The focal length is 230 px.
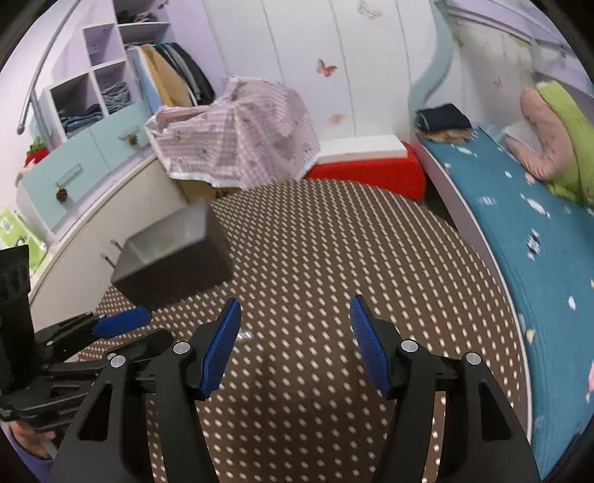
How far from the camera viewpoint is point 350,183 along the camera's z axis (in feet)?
1.129

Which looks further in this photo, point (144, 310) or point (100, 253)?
point (100, 253)

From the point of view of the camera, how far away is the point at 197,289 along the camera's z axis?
0.824 feet

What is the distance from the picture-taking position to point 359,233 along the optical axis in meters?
0.261

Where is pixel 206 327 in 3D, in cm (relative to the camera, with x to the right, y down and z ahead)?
(-3.6, 3.4, 8.9)

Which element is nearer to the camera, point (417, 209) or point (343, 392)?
point (343, 392)

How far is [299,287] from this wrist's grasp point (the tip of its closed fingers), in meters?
0.101

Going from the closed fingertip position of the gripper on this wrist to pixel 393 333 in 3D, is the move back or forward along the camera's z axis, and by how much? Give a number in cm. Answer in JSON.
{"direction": "back", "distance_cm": 4.7}

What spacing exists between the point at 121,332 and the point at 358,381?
0.202m

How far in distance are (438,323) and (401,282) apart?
0.055 meters

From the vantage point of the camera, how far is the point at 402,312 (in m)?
0.179

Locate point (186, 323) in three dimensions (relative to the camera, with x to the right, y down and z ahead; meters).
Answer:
(-0.118, 0.083, 0.228)

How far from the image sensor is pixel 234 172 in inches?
31.91

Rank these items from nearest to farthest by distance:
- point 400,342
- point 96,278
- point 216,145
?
point 400,342 → point 96,278 → point 216,145

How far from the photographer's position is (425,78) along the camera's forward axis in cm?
94.3

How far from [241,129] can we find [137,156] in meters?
0.562

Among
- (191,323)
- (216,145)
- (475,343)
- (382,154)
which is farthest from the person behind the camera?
(382,154)

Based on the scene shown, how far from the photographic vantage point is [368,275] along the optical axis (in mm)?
216

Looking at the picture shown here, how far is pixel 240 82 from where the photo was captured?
1.103 meters

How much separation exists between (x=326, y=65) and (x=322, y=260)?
1395mm

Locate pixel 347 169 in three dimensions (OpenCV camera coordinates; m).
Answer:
(0.301, -0.427, 1.183)

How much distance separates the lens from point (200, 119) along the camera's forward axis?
2.414 ft

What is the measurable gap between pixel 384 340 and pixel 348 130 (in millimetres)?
1547

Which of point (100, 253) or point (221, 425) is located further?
point (100, 253)

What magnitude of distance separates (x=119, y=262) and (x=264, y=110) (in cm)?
86.4

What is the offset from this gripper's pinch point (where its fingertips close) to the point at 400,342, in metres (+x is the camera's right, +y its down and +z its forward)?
(0.038, -0.002, -0.057)

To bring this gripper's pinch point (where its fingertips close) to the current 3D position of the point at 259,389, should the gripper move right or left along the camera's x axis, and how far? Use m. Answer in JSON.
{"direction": "left", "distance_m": 0.028}
